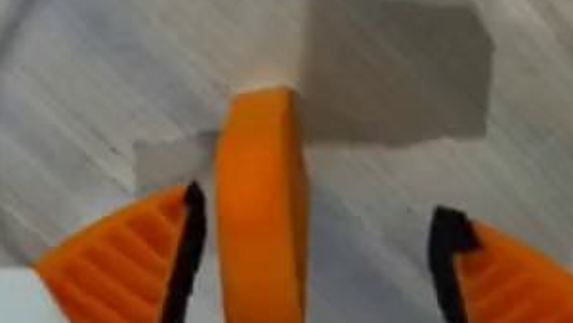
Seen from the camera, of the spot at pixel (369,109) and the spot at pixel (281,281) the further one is the spot at pixel (369,109).
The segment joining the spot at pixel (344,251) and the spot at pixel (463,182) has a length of 0.05 meters.
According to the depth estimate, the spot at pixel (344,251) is 0.26 meters from the camera.
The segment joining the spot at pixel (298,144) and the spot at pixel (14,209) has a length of 0.11 meters.
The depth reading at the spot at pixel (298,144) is 0.23 meters.
